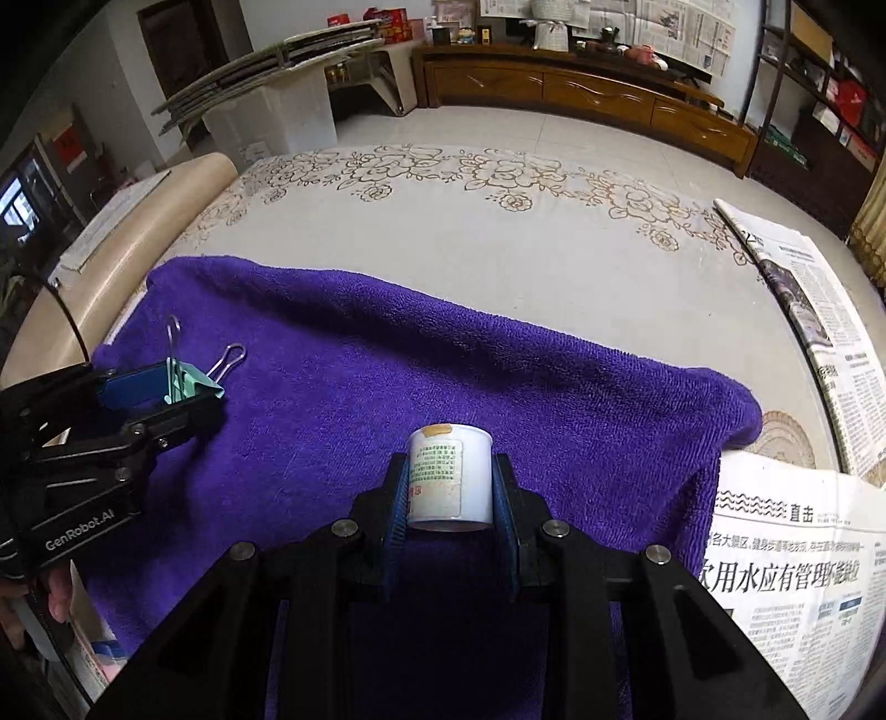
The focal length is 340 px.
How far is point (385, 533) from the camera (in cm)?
7.2
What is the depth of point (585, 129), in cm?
120.4
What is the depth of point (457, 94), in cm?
133.3
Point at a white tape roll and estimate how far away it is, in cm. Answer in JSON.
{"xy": [450, 458], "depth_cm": 10.2}
